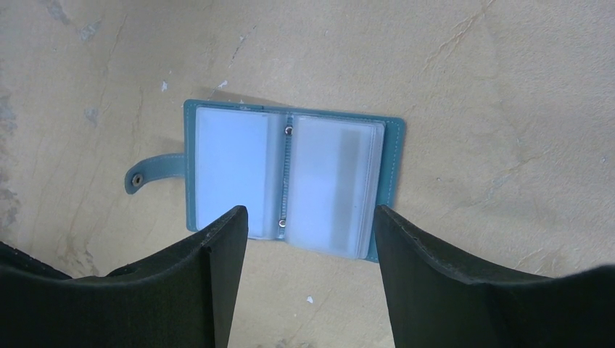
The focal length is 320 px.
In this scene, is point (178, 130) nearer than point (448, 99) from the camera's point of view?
No

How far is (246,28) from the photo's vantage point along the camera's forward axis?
0.23 meters

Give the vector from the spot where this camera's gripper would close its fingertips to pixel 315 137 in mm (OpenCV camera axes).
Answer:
(3, -44, 65)

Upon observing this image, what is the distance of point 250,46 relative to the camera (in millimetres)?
229

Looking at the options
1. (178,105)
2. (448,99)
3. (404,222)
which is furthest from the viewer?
(178,105)

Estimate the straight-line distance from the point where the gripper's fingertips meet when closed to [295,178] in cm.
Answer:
7.9

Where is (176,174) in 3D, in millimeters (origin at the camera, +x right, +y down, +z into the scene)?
(-111, -4, 254)

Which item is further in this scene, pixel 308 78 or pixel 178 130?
pixel 178 130

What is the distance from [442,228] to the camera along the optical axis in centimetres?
21.7

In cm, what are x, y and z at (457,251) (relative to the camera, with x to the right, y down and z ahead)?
(4.2, 2.1, 9.1)

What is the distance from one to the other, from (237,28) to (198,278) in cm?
20.0

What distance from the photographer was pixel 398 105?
0.686 feet

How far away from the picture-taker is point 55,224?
323mm

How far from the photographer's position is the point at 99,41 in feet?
0.86

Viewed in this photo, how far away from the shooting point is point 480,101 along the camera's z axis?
0.20m

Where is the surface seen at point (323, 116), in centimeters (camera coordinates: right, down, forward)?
(0.7, -4.4, 21.9)

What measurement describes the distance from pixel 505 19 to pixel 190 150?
0.23m

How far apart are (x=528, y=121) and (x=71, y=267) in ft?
1.41

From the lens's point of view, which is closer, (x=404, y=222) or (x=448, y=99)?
(x=404, y=222)

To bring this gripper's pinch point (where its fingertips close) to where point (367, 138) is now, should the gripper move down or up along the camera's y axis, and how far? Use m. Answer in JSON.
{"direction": "up", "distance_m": 0.042}

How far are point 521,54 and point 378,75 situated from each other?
8.4cm

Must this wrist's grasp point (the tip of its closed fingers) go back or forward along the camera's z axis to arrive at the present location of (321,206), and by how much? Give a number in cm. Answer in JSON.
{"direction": "forward", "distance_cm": 7.5}

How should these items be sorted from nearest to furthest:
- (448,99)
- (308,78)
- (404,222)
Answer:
1. (404,222)
2. (448,99)
3. (308,78)

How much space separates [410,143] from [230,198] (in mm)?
136

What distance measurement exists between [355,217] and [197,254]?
5.70 inches

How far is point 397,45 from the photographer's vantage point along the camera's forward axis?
0.20 m

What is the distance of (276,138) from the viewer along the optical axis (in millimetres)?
224
